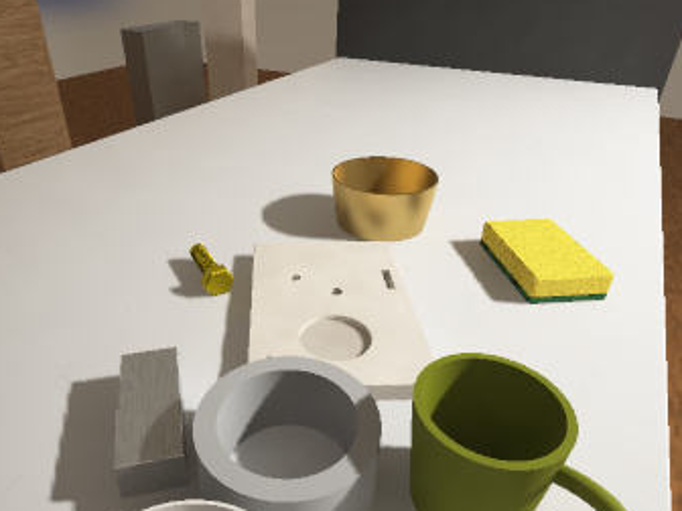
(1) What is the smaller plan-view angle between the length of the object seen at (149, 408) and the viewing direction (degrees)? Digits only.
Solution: 19
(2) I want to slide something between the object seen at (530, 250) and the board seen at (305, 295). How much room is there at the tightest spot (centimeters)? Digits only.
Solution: 10
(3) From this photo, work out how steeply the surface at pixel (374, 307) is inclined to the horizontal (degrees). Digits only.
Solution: 0
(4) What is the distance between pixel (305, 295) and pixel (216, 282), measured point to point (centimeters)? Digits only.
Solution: 8
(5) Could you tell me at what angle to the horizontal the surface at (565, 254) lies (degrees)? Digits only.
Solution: 0
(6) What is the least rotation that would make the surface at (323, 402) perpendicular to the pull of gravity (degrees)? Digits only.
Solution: 90
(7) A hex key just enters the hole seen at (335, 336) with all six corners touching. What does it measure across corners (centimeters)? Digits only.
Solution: 5
